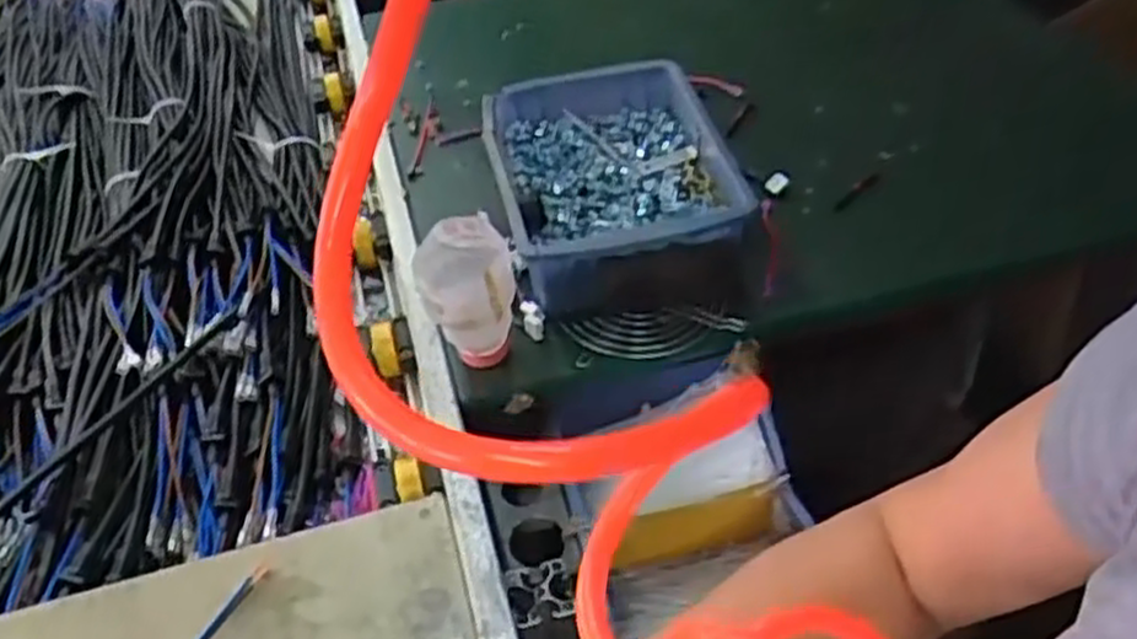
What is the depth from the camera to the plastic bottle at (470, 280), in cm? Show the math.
Opposite edges: (455, 216), (478, 368)
Actual size across the line of sight ≈ 11.2 cm
Apparent size = √((478 − 455)² + (368 − 216)²) = 154 px
Focal length ≈ 950 px
Distance from the camera = focal length × actual size ÷ apparent size = 950 × 11.2 ÷ 154 = 69.1 cm
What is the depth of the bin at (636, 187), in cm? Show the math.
Opposite edges: (501, 197), (759, 199)
Actual size across the line of sight ≈ 21.7 cm
Apparent size = √((759 − 501)² + (199 − 197)²) = 258 px
Distance from the camera = focal length × actual size ÷ apparent size = 950 × 21.7 ÷ 258 = 79.9 cm
